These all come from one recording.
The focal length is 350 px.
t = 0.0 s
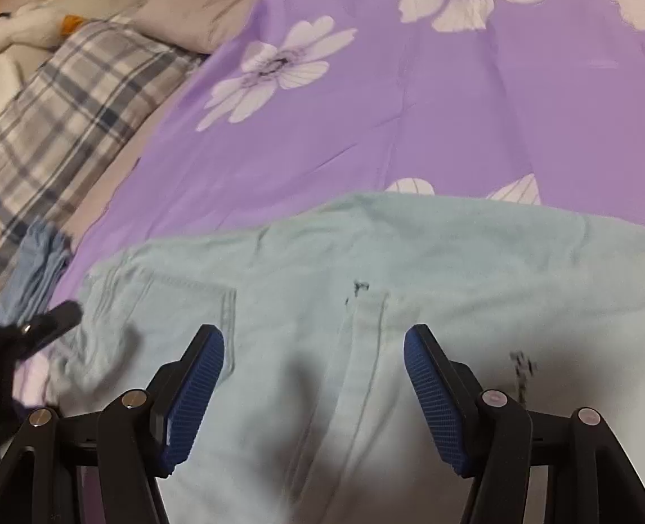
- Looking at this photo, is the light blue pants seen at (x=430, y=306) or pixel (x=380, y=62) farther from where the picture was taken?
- Pixel (x=380, y=62) is the farther one.
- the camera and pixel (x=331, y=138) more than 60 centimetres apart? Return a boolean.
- false
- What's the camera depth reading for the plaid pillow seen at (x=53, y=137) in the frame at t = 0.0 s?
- Close to 49.7 centimetres.
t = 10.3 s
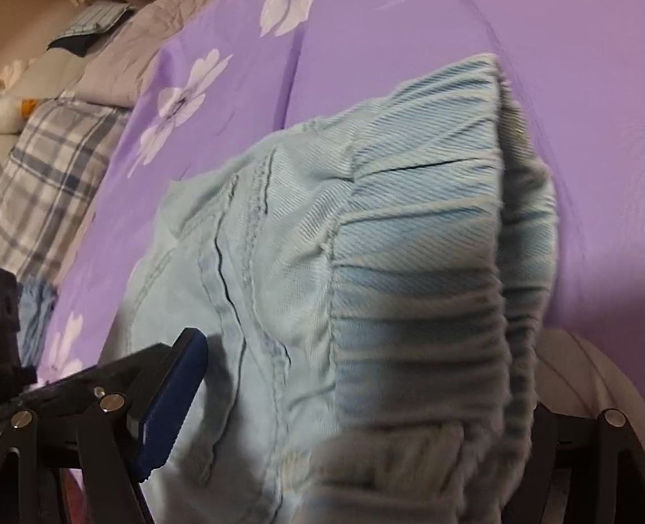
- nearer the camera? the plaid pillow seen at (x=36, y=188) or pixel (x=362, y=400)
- pixel (x=362, y=400)
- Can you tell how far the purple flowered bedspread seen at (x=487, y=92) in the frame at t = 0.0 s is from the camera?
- About 22.6 centimetres.
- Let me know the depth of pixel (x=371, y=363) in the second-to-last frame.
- 15.6 centimetres, roughly.
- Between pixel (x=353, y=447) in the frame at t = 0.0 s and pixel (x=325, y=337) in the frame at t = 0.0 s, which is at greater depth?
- Pixel (x=325, y=337) in the frame at t = 0.0 s.
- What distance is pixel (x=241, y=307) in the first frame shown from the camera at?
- Roughly 19.4 centimetres.
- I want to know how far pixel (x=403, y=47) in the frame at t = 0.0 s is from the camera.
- Looks like 32.4 centimetres.
